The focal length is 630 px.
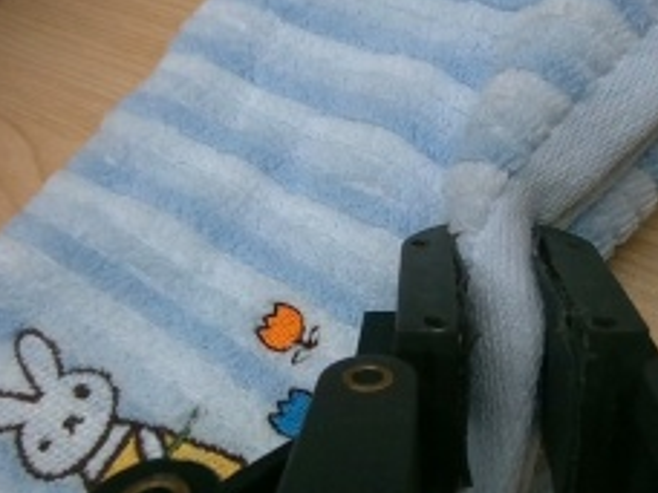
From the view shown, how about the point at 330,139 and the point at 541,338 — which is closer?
the point at 541,338

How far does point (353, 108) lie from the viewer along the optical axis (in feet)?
0.384

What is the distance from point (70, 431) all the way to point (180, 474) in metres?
0.045

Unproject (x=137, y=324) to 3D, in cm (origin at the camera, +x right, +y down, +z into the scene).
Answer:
(-2.9, 1.2, 10.3)

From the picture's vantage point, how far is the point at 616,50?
0.302 feet

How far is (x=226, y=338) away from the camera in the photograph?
0.320 feet

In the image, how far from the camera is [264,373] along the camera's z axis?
0.093 m

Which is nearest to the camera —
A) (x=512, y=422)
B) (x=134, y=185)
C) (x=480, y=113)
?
(x=512, y=422)

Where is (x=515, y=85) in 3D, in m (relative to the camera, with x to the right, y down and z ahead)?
(0.030, -0.026, 0.096)

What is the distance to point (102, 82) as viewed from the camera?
0.197 m

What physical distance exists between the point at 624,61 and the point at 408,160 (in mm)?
38

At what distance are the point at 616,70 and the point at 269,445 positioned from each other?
0.075 metres

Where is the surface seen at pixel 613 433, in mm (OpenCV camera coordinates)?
(33, 22, 68)

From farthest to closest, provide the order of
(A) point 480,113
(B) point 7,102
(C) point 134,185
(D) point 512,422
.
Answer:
1. (B) point 7,102
2. (C) point 134,185
3. (A) point 480,113
4. (D) point 512,422

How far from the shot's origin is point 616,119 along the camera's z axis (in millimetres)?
89

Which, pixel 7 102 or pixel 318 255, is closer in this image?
pixel 318 255

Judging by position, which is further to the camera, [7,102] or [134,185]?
[7,102]

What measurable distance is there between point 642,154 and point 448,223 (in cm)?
3.4

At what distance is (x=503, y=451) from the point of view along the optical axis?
0.076 m

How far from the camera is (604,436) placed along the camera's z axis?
0.069 meters

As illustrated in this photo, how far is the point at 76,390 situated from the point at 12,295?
2.2cm

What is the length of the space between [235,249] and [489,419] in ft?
0.159

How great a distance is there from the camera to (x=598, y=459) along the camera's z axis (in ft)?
0.227
